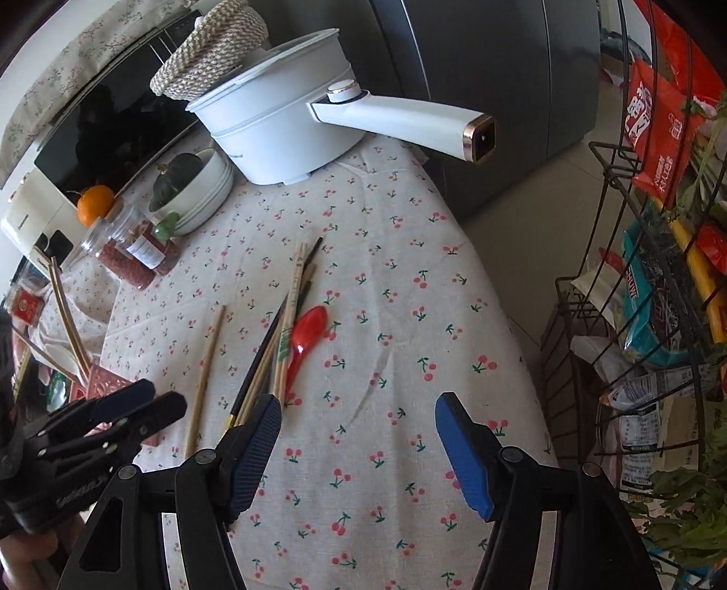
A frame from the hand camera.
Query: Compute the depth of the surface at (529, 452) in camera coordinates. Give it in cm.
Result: Close to 14.5cm.
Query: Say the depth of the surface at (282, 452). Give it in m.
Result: Approximately 0.197m.
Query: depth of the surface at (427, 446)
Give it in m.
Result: I'd estimate 0.169m.
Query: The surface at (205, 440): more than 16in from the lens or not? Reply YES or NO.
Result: NO
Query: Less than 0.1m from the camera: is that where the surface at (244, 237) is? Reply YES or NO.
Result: NO
